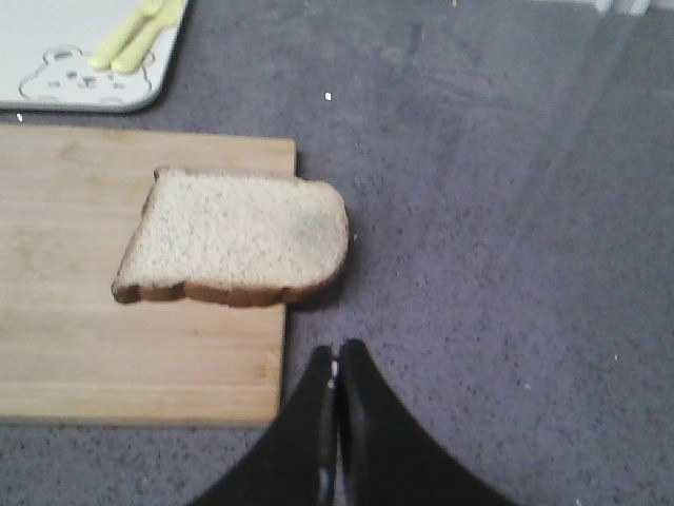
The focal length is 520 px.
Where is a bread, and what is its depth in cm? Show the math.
Pixel: (239, 241)
Edges: (133, 235), (348, 241)
Size in pixels = sqrt((348 - 133)^2 + (241 - 235)^2) = 215 px
Actual size: about 13.7 cm
Distance from the camera = focal length * actual size / size in pixels = 520 * 13.7 / 215 = 33.1 cm
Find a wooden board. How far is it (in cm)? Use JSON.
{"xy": [87, 358], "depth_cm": 29.4}
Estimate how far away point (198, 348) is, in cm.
30.3
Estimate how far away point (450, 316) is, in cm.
34.8
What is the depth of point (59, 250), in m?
0.34
